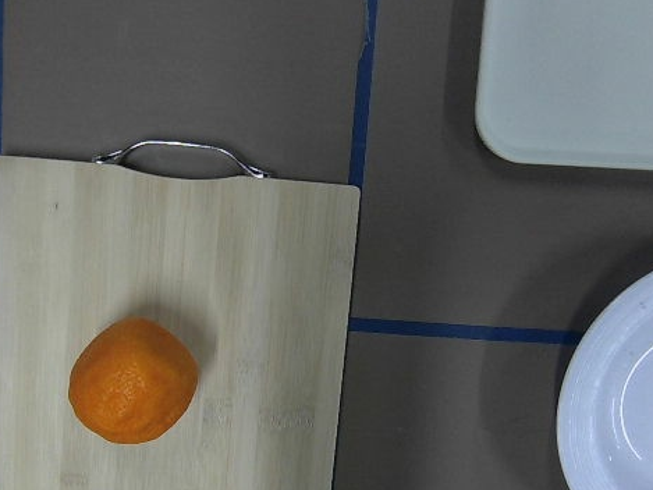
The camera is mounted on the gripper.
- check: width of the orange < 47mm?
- no
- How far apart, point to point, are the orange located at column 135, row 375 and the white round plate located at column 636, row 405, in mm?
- 348mm
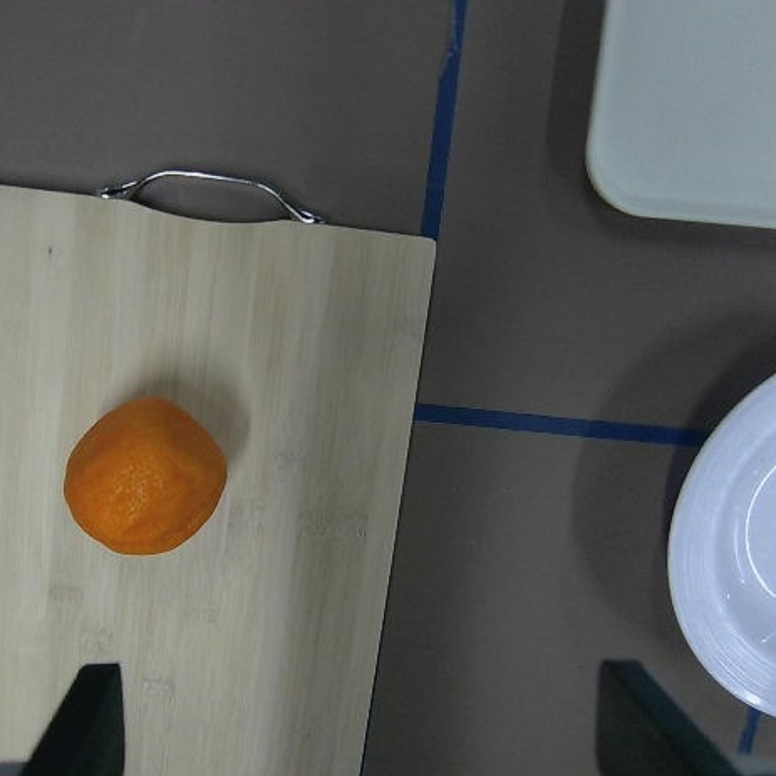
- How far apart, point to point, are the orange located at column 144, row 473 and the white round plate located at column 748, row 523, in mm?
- 338mm
